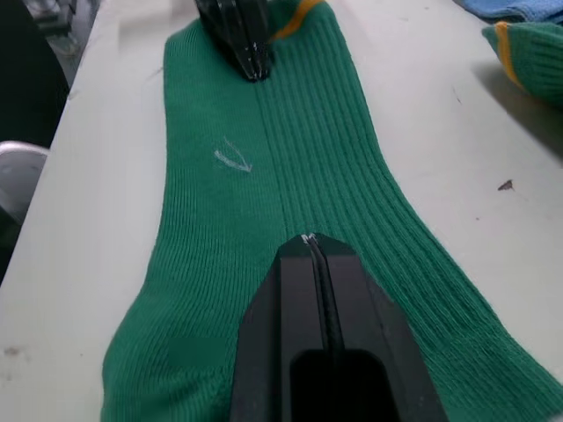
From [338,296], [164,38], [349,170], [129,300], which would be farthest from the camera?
[164,38]

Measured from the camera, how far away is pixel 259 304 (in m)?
0.07

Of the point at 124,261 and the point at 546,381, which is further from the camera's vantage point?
the point at 124,261

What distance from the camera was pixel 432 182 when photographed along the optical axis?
0.354 feet

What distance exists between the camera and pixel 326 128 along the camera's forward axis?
0.13 meters

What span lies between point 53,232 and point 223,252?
0.06m

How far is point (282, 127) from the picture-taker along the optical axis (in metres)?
0.13

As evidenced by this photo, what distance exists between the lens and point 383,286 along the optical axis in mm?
95

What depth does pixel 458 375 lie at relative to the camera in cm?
7.7

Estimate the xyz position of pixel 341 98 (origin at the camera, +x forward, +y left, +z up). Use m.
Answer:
(0.129, -0.023, 0.042)

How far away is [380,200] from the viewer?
11.0 centimetres

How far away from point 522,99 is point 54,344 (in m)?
0.17

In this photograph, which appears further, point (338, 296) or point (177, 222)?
point (177, 222)

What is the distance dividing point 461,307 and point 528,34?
10.3cm

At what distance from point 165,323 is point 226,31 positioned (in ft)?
0.40

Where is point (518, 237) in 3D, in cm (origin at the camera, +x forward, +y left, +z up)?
(9.6, -6.7, -0.8)

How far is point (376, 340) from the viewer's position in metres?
0.06

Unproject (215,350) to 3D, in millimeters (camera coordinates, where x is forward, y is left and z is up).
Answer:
(82, 16, -34)

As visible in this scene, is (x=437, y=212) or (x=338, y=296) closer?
(x=338, y=296)

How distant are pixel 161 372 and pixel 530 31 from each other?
0.516ft

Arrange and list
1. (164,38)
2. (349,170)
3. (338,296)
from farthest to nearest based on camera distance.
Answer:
1. (164,38)
2. (349,170)
3. (338,296)

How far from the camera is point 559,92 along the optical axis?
121 millimetres

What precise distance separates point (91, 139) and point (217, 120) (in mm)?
49
